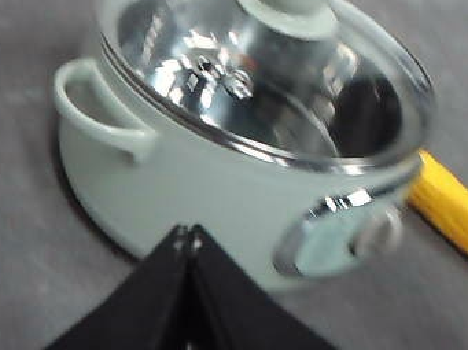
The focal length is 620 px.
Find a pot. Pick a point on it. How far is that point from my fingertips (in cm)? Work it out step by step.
Where the fingertips would meet: at (186, 246), depth ≈ 13.3 cm
Pot: at (194, 133), depth ≈ 33.2 cm
Forward = object depth - fingertip depth = 33.2 - 13.3 = 19.9 cm
Right of the fingertips ≈ 0.4 cm
Down from the fingertips ≈ -2.0 cm
Distance = √(forward² + right² + down²) = √(19.9² + 0.4² + (-2.0)²) = 20.0 cm
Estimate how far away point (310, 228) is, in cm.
35.5
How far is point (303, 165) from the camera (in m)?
0.331
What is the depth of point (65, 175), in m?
0.467
